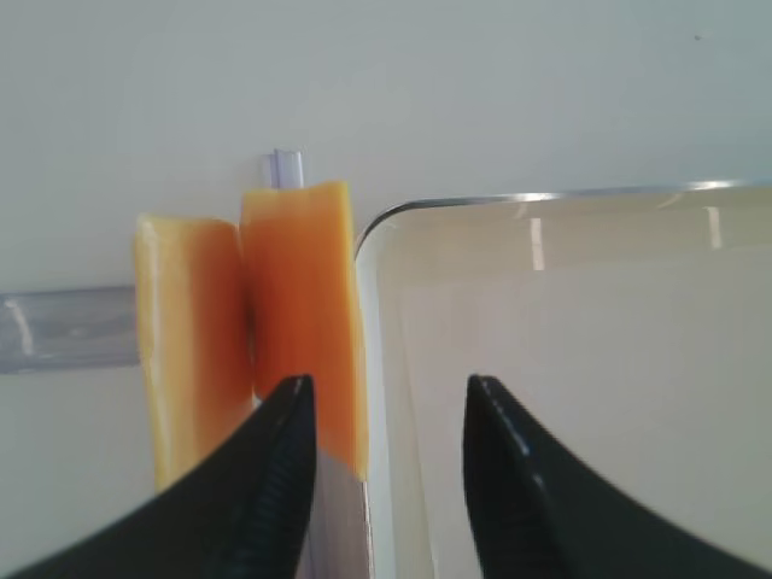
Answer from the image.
Q: Is the robot's tool lined up with the inner cheese seen at (303, 303), allowing 0.51 in of error? Format: JSON
A: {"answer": false}
Q: Is the robot's tool lined up with the tray seen at (579, 339), allowing 2 in of error? Format: JSON
A: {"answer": false}
Q: how far do I still have to push forward to be even with the inner cheese seen at (303, 303)
(Unit: inches) Format: JSON
A: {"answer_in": 2.5}
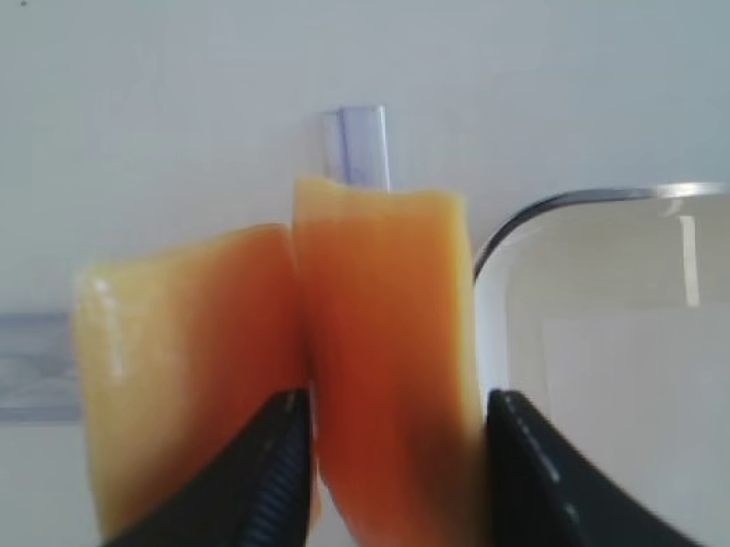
Q: Is the robot's tool lined up with the tray seen at (670, 373), allowing 2 in of error? Format: JSON
A: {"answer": false}
Q: how far do I still have to push forward to be even with the tray seen at (670, 373)
(Unit: inches) Format: JSON
A: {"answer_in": 2.2}
